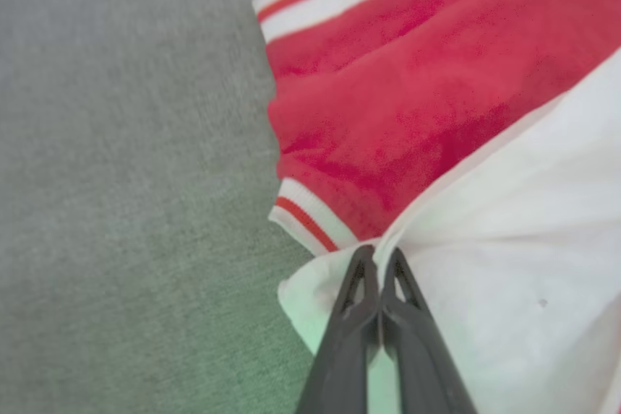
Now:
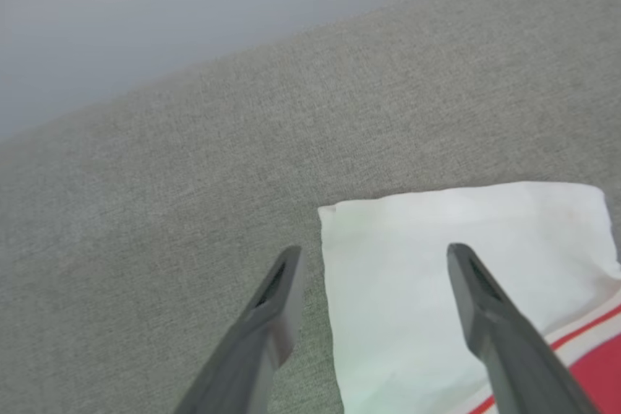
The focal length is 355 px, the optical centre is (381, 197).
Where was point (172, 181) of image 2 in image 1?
[170, 8]
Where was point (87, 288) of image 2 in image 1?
[62, 132]
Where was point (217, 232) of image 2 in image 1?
[227, 62]
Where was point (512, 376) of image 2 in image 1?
on the gripper
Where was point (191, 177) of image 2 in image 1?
[194, 2]
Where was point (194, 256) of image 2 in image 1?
[198, 91]
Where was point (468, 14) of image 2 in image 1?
out of view
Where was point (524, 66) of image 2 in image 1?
out of view
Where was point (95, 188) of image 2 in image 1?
[74, 21]
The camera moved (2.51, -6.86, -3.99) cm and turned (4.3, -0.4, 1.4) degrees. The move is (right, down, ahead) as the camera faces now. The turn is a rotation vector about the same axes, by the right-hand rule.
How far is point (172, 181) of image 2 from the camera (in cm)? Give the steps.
Same point in image 1: (170, 8)
Lens distortion: small
Corrected for the turn = (170, 8) rotated by (-4.3, 0.4, -1.4) degrees = (177, 47)
Parallax in y = 47 - 181 = -134 px
Pixels from centre = 47 - 197 = -150 px
Depth = (focal length · move down - pixels from centre · move ahead) / parallax = (355 · (-6.86) - (-150) · (-3.99)) / (-134) = (-2435.3 - 598.5) / (-134) = -3033.8 / (-134) = 22.6 cm
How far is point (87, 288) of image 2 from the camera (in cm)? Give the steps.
Same point in image 1: (62, 132)
Lens distortion: too large to triangulate
Depth by eye ≈ 20.2 cm
